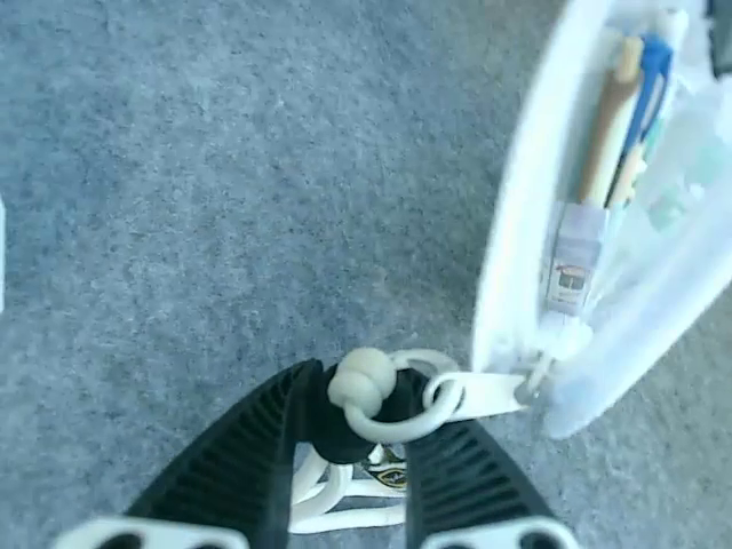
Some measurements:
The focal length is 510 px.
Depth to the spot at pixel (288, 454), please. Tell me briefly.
It's about 9.7 cm away.

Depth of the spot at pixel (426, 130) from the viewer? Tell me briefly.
Its depth is about 29.5 cm.

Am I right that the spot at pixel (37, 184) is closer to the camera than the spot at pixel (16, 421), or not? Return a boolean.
false

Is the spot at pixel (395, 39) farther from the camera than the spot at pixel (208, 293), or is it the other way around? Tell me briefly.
Probably the spot at pixel (395, 39).

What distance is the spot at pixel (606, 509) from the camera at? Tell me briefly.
It's about 23.5 cm away.

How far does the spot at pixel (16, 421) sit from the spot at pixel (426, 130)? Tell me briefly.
Approximately 23.2 cm.

